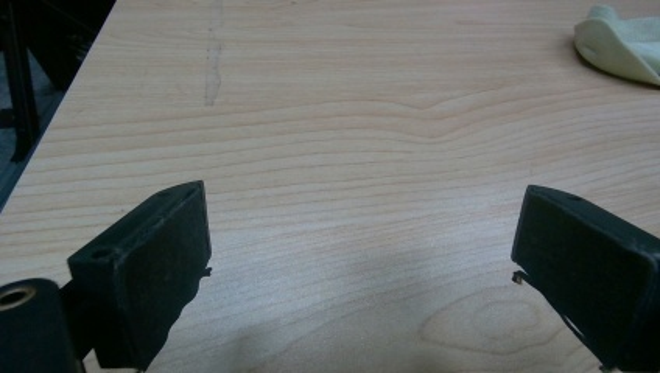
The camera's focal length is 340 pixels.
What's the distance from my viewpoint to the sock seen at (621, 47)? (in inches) 8.5
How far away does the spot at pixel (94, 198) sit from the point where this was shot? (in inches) 5.7
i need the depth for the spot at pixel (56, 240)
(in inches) 5.2
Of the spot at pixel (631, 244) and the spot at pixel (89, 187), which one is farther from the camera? spot at pixel (89, 187)
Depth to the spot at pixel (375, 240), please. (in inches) 5.4
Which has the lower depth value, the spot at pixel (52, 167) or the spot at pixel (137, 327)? spot at pixel (137, 327)
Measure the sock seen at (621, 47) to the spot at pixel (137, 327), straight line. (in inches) 11.6
